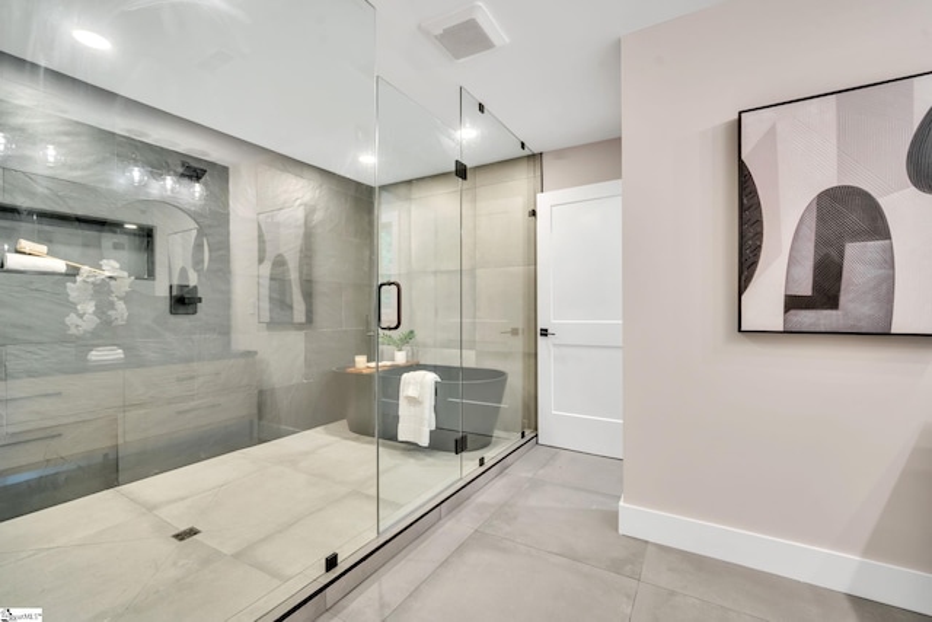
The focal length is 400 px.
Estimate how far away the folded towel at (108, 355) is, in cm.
153.8
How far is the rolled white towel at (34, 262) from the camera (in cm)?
136.1
